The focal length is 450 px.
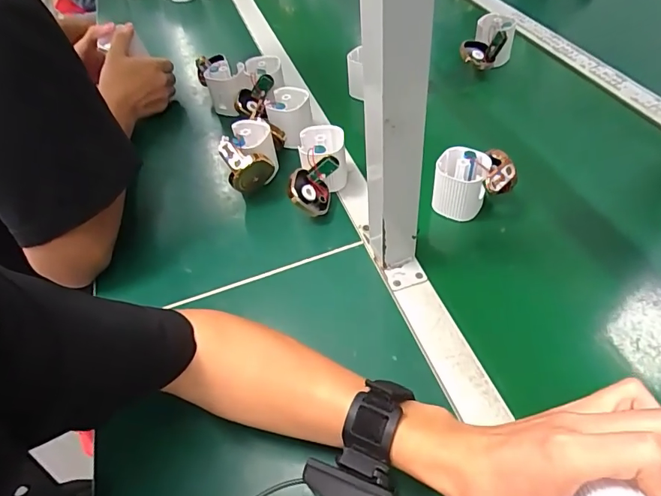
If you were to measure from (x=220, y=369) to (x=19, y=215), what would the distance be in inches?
10.11

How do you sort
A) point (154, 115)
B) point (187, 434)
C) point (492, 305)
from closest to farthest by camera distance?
1. point (187, 434)
2. point (492, 305)
3. point (154, 115)

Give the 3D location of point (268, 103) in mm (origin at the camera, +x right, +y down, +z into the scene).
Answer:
(-83, -194, 607)

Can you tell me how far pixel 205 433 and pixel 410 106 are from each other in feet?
1.056

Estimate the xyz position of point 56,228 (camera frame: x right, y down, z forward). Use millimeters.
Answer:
(-264, -19, 440)

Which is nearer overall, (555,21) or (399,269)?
(399,269)

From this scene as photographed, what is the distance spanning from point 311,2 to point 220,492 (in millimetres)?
1143

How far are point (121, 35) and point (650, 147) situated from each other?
0.775m

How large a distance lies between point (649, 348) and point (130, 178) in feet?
1.758

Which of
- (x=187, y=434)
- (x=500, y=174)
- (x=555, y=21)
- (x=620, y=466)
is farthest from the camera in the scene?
(x=555, y=21)

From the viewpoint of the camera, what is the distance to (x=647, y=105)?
2.073 feet

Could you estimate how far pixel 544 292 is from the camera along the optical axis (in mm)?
527

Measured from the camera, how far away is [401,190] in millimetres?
444

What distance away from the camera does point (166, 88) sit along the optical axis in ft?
2.292

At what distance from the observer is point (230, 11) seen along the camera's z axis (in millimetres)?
1050

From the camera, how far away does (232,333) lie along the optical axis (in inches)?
14.36

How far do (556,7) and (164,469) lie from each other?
1.116 meters

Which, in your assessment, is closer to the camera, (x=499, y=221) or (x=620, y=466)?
(x=620, y=466)

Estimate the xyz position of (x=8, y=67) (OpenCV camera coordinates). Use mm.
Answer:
(-268, -150, 377)

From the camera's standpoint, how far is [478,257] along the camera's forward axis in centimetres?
54.9

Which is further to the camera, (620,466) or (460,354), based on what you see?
(460,354)

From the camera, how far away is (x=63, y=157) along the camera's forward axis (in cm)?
43.0

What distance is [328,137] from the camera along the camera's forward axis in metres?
0.540
